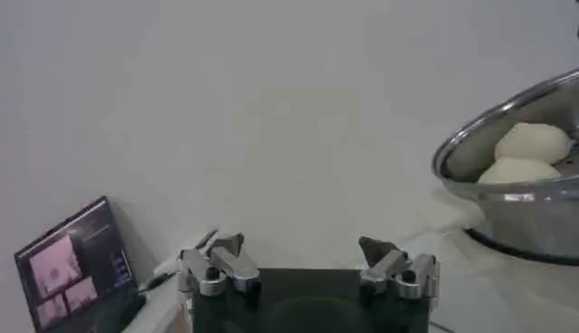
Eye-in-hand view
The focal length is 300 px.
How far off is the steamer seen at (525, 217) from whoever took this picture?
232 mm
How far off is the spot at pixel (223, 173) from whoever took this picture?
714 mm
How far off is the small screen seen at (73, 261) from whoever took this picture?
778 mm
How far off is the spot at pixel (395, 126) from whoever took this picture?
624 mm
